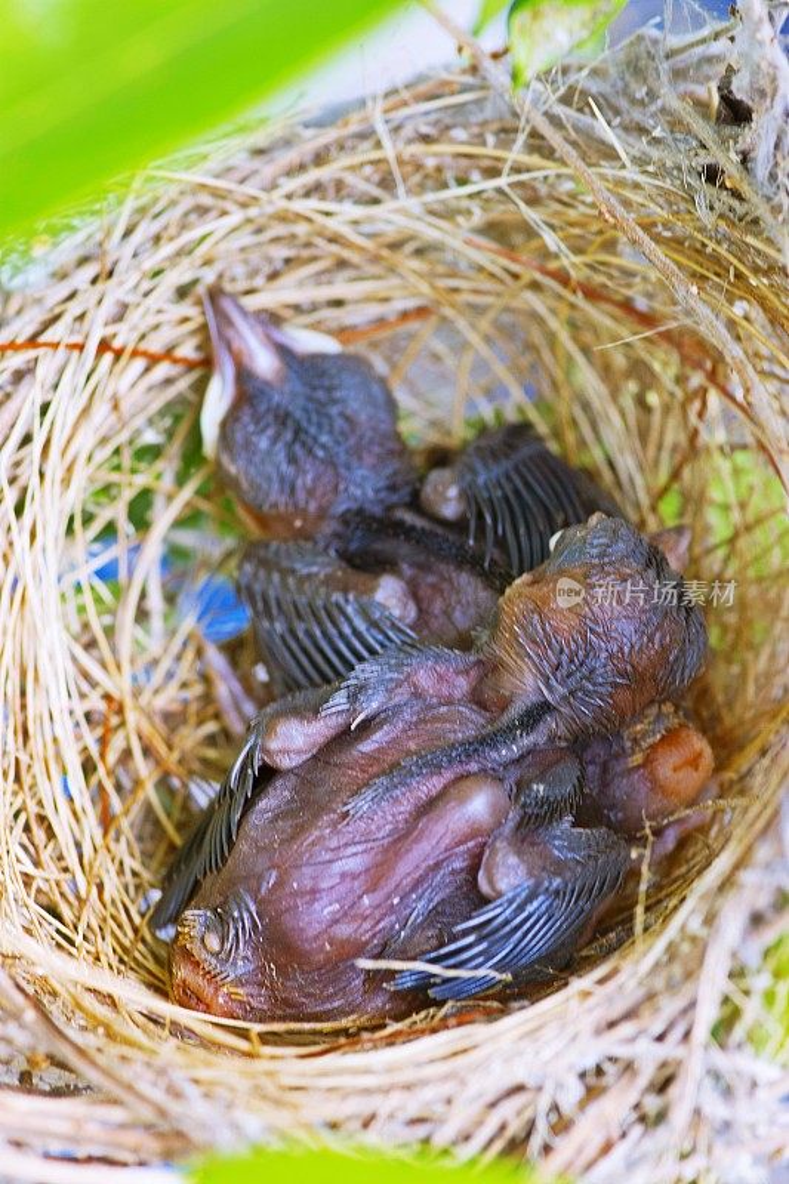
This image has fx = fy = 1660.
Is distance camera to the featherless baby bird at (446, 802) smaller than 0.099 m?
no

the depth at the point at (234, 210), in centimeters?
about 16.3 cm

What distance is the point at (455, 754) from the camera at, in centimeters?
about 14.0 cm

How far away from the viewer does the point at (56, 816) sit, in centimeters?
about 15.1 cm

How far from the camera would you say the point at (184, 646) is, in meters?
about 0.176 m

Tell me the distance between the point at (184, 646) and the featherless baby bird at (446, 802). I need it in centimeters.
about 4.9 cm

